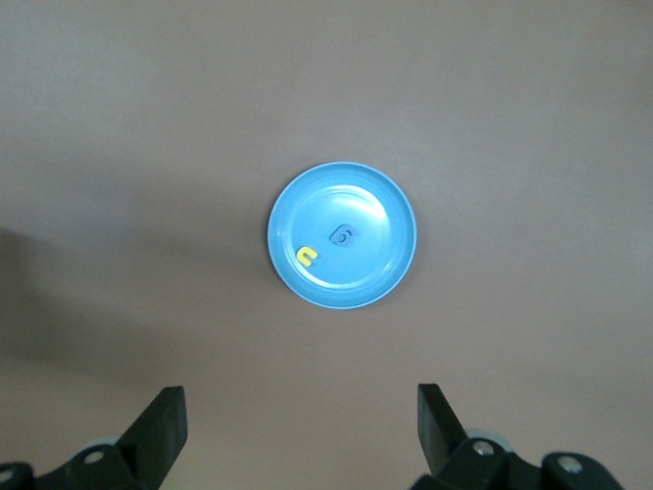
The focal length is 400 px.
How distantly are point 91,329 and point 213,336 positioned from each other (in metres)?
0.178

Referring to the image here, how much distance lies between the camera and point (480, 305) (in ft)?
1.860

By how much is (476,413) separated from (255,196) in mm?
460

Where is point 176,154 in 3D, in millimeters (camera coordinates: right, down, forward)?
(-205, -124, 529)

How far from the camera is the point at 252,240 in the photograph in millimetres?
548

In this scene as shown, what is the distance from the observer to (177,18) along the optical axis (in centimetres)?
50.2

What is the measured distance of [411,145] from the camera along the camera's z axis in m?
0.531

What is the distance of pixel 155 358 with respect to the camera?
1.886 ft

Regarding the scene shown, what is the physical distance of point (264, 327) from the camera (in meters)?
0.569

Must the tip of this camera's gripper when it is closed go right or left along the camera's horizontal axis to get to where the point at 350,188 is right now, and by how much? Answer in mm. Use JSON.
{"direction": "right", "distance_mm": 40}

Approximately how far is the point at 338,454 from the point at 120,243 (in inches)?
17.63

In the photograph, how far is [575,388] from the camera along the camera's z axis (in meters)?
0.589

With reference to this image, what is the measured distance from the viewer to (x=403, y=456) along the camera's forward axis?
0.604 m

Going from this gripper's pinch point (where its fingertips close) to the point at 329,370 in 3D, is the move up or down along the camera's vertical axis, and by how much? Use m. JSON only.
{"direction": "down", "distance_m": 0.122}

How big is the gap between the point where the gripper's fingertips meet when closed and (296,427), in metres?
0.482

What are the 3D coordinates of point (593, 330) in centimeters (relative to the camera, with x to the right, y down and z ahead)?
(38.9, 12.3, 57.5)

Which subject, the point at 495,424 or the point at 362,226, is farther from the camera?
the point at 495,424

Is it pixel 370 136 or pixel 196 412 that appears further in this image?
pixel 196 412

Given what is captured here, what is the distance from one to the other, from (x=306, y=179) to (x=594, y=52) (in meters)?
0.413

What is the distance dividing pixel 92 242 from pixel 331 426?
0.436 meters

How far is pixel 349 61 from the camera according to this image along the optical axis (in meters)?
0.513

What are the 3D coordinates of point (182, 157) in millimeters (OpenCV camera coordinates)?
(-197, -120, 530)

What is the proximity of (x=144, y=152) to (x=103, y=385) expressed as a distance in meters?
0.347

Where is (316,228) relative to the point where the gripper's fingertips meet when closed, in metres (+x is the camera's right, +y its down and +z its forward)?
(-0.005, -0.085, 0.376)

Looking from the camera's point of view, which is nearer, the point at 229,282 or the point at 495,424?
the point at 229,282
